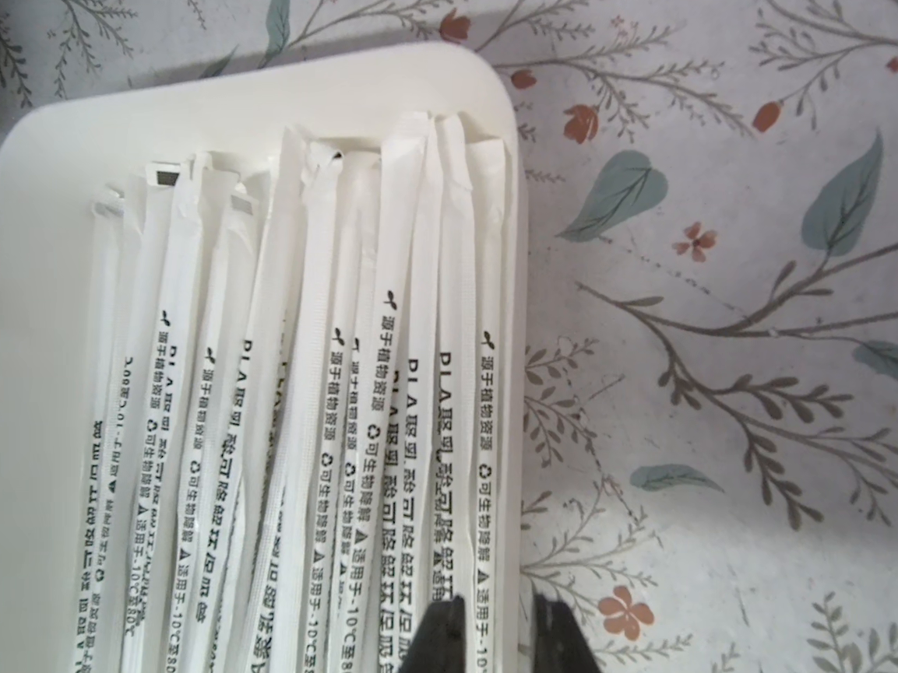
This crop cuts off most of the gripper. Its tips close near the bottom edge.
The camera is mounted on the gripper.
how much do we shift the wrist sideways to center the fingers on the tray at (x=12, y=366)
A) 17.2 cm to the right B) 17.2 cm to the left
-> B
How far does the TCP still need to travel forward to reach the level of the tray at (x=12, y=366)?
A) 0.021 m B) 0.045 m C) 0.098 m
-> C
